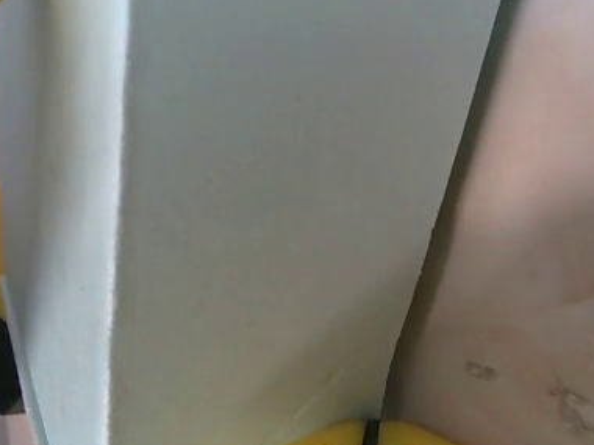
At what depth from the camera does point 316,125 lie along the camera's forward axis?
6.4 centimetres

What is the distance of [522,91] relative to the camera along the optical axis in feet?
0.224

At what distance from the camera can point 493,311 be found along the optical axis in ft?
0.243

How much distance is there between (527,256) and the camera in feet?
0.227

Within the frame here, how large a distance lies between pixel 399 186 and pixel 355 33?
1.9 centimetres

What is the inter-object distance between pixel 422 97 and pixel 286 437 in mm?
47

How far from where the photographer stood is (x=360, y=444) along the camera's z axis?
0.267 ft

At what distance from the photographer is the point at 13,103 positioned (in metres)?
0.113

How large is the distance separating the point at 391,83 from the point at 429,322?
0.119 feet

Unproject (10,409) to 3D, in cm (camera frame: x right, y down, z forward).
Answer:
(-7.1, 4.7, 16.1)

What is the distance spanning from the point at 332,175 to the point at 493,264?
0.078ft

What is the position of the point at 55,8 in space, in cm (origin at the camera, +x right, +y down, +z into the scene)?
(-2.9, -2.6, 7.7)

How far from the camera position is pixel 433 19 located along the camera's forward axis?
2.47 inches

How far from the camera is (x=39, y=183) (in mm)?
95

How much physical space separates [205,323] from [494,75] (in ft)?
0.145

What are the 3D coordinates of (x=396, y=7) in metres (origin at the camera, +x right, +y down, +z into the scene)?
(0.010, -0.021, 0.060)

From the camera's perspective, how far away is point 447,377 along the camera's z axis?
0.082m

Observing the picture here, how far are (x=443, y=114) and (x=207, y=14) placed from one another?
0.095 ft
